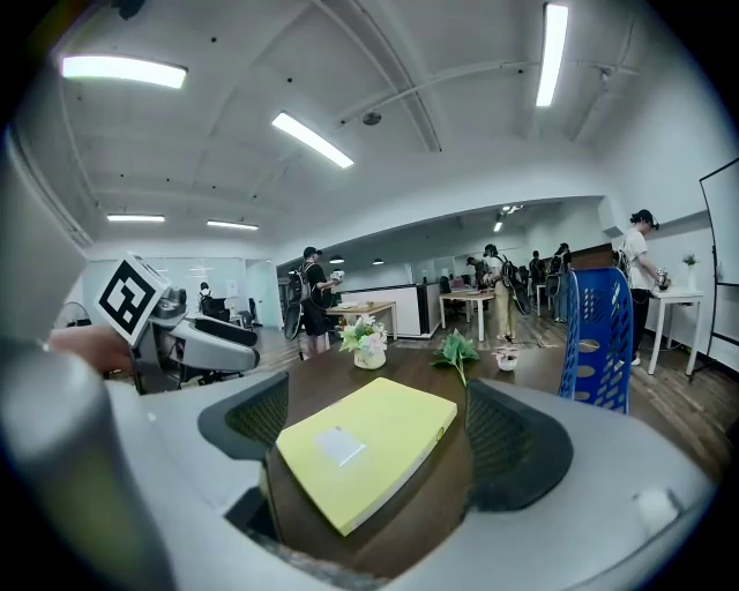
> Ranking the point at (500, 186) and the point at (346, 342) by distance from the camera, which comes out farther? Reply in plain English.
The point at (500, 186), it's more distant.
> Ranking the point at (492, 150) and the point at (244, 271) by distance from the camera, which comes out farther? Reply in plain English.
The point at (244, 271), it's more distant.
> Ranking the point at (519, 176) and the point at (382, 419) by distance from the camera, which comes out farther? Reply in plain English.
The point at (519, 176), it's more distant.
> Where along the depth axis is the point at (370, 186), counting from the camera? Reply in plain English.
Roughly 3.22 m from the viewpoint.
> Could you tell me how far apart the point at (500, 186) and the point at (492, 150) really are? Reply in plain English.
Looks like 0.67 m.
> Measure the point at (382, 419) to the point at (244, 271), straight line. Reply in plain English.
5.66 m
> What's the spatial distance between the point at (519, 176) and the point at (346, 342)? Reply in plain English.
I get 3.25 m.
